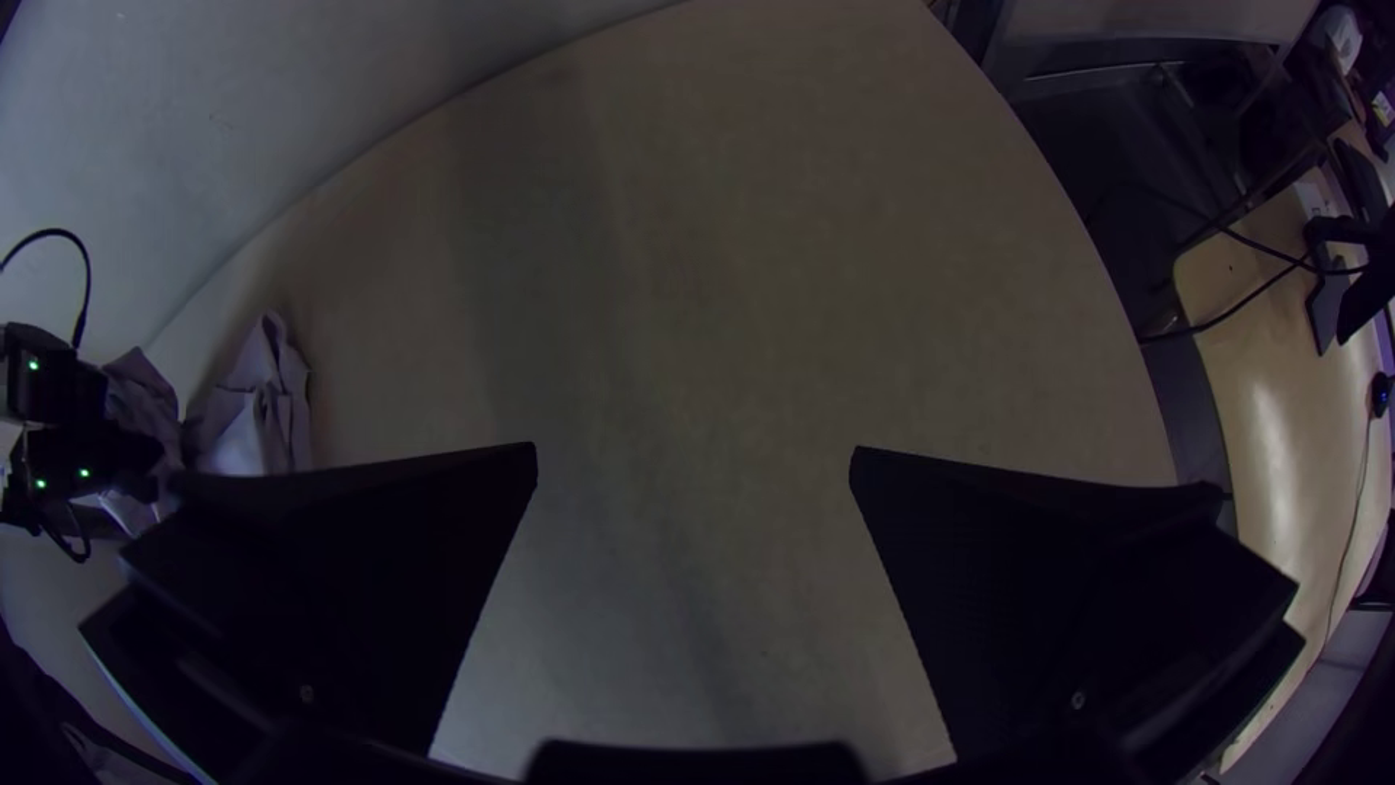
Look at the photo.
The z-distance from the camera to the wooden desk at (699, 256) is 29.6 cm.
